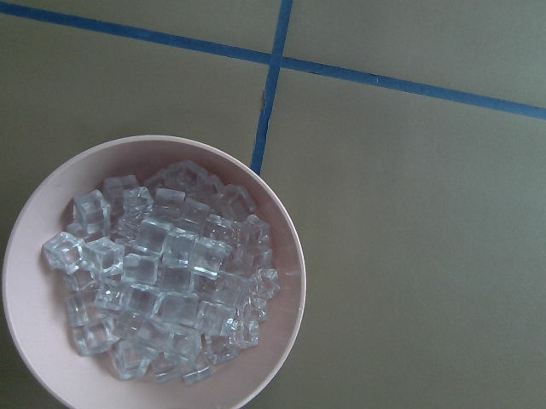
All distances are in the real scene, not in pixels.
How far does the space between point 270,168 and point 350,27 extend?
0.15 metres

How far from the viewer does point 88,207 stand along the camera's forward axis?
0.989 feet

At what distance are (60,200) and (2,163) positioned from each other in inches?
4.65

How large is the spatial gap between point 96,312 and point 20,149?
167 millimetres

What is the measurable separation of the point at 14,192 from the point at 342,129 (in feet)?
0.99

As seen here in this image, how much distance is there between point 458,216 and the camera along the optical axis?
37.0 centimetres

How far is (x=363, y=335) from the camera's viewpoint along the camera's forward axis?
1.205ft

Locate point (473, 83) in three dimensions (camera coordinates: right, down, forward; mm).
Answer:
(186, -112, 368)

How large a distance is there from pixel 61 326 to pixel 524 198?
0.42m

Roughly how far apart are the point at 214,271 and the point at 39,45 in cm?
26.0

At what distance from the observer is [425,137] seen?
1.205 ft

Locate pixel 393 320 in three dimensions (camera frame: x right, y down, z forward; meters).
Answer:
(0.112, 0.110, 0.368)

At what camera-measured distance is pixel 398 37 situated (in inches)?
14.35

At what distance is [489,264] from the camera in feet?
1.22

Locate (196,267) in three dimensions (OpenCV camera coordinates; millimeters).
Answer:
(-59, 49, 302)

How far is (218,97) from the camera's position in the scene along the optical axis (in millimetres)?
359

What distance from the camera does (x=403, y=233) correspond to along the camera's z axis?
36.8 cm

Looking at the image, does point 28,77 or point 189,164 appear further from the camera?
point 28,77

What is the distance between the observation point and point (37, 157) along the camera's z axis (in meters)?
0.35

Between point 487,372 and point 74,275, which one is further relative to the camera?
point 487,372

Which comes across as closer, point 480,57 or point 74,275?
point 74,275
